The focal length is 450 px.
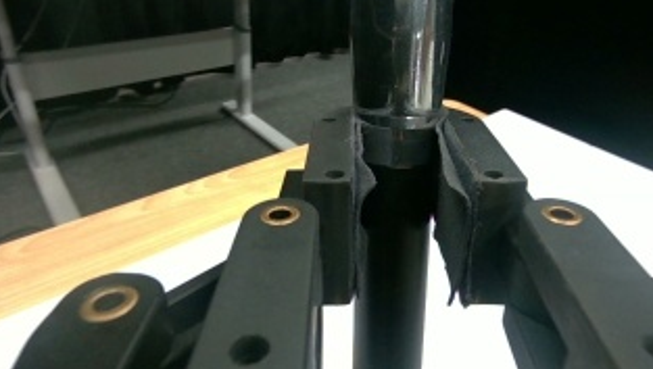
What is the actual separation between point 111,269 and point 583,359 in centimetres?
36.0

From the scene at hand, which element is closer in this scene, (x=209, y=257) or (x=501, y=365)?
(x=501, y=365)

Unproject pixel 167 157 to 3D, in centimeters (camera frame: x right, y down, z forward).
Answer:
(-55.2, -9.7, 163.5)

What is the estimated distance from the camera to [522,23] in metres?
0.922

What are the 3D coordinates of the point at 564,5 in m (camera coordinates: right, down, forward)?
(0.461, -0.348, 0.825)

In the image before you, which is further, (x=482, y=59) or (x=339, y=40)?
(x=339, y=40)

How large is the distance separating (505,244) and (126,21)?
6.290 feet

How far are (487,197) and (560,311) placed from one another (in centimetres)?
2.2

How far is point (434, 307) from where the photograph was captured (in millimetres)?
321

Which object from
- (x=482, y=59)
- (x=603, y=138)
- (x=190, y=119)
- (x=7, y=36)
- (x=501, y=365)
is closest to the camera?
(x=501, y=365)

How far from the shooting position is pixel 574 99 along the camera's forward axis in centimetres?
84.7

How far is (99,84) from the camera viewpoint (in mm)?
1555

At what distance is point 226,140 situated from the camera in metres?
1.765

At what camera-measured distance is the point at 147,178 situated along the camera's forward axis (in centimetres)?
152.2

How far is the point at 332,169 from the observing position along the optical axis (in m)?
0.082

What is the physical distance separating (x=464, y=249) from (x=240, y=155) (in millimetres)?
1643

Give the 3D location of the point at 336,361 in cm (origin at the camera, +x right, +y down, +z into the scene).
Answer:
(0.7, 10.8, 28.1)

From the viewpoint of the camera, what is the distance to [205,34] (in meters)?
1.684

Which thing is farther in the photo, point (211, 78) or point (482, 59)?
point (211, 78)

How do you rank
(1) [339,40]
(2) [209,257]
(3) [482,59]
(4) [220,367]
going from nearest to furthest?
(4) [220,367] < (2) [209,257] < (3) [482,59] < (1) [339,40]

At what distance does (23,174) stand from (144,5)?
732 mm

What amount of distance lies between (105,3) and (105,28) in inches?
3.48

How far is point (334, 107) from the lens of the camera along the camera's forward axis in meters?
2.090
